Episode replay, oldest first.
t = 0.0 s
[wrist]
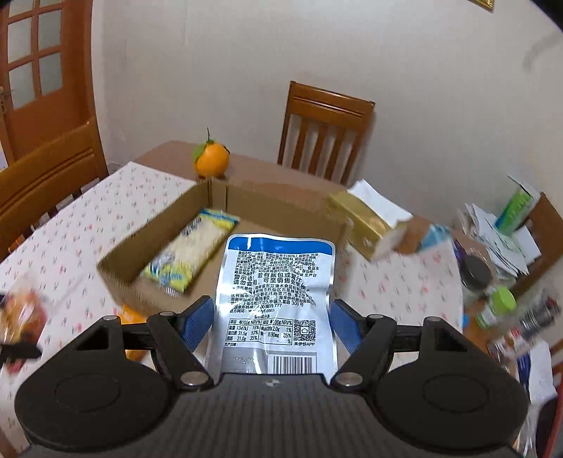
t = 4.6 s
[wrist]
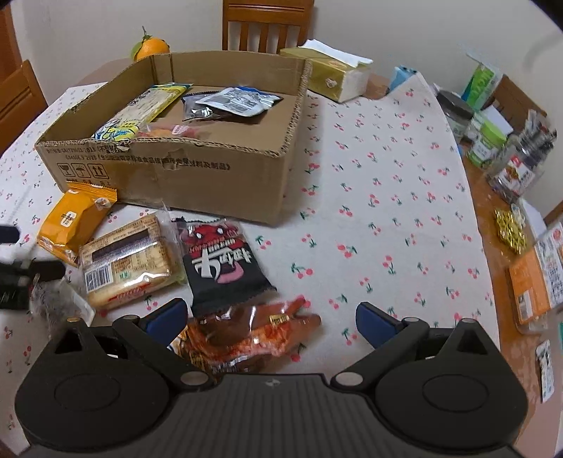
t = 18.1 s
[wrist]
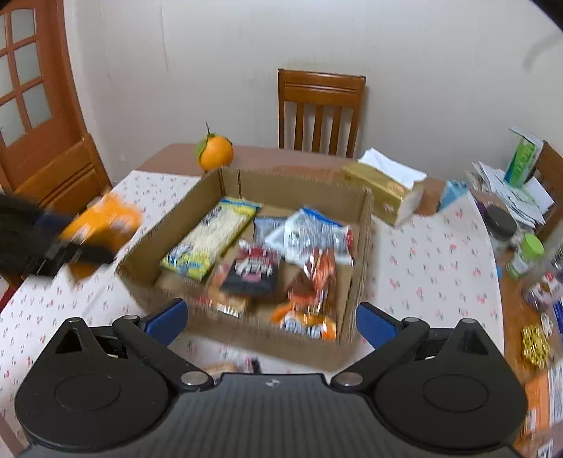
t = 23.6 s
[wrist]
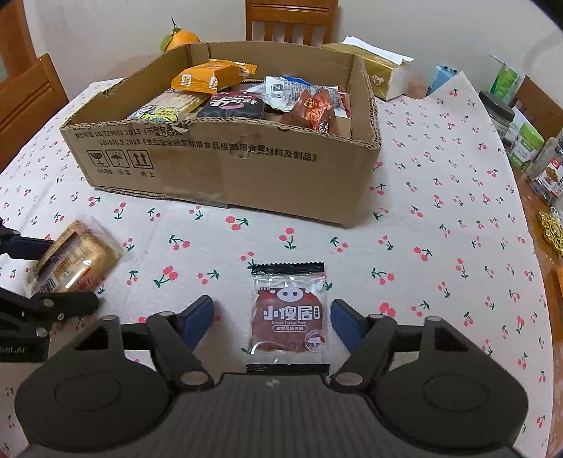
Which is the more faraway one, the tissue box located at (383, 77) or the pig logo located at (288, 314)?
the tissue box

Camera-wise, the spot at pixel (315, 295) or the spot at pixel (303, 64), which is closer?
the spot at pixel (315, 295)

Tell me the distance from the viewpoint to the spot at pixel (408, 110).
about 32.5 cm

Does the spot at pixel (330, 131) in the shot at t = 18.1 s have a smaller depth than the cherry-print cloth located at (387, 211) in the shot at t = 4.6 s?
no

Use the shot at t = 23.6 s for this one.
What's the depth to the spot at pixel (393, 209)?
about 20.9 cm

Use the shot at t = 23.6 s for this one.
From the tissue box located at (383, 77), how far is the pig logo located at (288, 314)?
about 35.6 cm

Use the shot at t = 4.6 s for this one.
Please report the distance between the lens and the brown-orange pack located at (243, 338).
about 14.4 cm

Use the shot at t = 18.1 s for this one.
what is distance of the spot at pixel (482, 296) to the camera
about 28.7 cm

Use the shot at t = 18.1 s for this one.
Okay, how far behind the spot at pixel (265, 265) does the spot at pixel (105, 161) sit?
about 149.4 cm

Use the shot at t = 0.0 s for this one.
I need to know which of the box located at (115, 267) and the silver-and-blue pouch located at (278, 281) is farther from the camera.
the box

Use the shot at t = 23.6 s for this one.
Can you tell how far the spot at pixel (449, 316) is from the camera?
about 15.6 cm

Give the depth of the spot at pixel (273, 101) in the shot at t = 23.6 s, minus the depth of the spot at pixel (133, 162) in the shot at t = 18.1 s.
-145.8 cm

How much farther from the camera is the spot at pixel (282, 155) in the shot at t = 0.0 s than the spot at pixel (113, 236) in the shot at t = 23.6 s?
102.2 cm

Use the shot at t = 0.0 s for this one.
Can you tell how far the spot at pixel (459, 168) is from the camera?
about 98.5 cm

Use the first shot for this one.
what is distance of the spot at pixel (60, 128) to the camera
about 133.6 cm

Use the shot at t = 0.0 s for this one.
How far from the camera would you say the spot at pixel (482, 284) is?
about 32.2 cm

